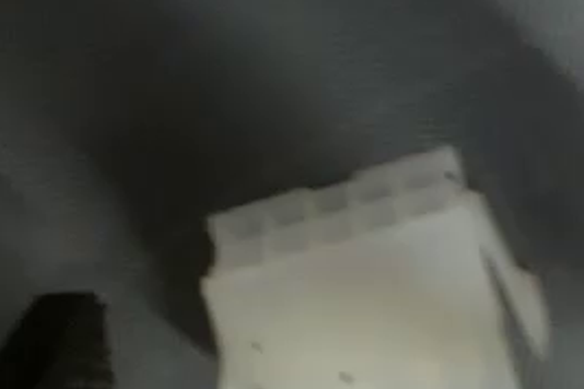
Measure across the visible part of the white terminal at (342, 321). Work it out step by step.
Actual size ≈ 3.0 cm
Endpoints: (221, 355), (524, 271)
Apparent size = √((524 - 221)² + (355 - 271)²) = 314 px
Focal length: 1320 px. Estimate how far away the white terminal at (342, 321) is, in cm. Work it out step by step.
Depth = focal length × actual size / apparent size = 1320 × 3.0 / 314 = 12.6 cm
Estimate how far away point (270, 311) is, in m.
0.122
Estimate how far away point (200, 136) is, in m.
0.124
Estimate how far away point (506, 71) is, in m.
0.123
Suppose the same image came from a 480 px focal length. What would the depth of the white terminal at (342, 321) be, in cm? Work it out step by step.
Depth = focal length × actual size / apparent size = 480 × 3.0 / 314 = 4.6 cm
